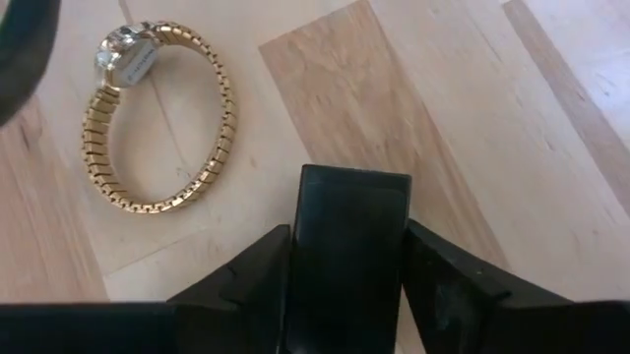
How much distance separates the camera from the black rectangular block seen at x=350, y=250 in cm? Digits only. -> 9.5
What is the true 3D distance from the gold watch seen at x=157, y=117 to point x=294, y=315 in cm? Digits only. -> 8.7
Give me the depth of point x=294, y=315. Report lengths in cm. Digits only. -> 9.4
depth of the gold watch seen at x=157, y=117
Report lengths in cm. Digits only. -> 12.0
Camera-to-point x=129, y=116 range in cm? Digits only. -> 12.1
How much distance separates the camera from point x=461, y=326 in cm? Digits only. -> 6.8
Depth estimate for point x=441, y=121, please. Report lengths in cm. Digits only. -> 11.3
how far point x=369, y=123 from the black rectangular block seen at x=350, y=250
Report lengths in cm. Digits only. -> 4.6
